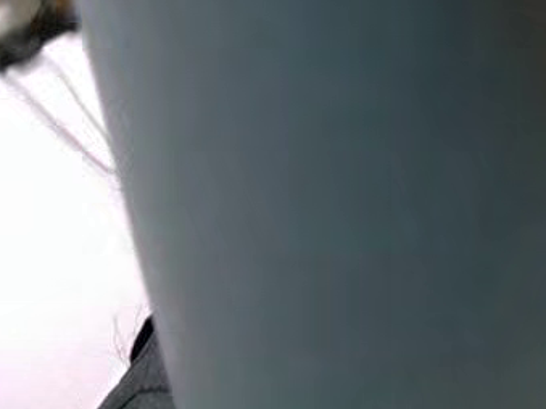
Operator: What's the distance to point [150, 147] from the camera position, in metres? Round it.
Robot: 0.08 m
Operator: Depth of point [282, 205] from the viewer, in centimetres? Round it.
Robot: 7 cm
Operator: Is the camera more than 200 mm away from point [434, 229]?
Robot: Nope
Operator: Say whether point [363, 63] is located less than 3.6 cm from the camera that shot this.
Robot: Nope
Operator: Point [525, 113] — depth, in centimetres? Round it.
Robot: 6 cm
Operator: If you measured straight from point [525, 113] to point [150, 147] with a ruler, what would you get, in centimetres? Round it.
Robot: 4 cm
